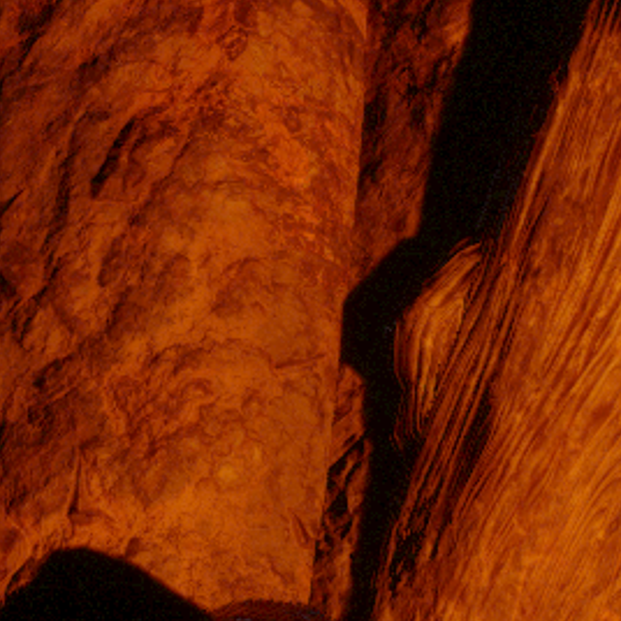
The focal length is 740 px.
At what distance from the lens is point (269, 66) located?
1348mm

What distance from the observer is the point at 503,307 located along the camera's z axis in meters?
1.02

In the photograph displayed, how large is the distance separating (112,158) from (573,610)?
1.00 m

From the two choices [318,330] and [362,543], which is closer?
[362,543]

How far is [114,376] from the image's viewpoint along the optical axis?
1208 millimetres

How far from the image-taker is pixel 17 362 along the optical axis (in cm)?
125

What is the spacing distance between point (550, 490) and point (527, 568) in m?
0.10

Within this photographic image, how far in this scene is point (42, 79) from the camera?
4.73ft

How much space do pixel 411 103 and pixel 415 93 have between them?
2 cm

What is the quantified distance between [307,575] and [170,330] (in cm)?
45

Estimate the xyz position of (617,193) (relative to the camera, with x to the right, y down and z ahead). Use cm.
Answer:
(34, -14, 93)

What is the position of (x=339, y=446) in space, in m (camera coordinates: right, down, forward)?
(0.04, 0.22, 1.27)

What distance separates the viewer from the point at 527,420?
37.9 inches

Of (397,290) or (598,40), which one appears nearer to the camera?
(598,40)

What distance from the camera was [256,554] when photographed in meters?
1.18

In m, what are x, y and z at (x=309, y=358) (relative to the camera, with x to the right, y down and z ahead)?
(-0.01, 0.08, 1.28)

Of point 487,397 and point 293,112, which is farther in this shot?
point 293,112

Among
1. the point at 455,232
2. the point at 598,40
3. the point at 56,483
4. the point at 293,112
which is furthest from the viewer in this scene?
the point at 293,112

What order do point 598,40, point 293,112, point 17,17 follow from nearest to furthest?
point 598,40, point 293,112, point 17,17

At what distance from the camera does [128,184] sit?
1.30 meters

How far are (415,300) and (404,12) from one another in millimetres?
637

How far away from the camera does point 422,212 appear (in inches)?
51.9

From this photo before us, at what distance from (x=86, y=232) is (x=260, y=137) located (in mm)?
355
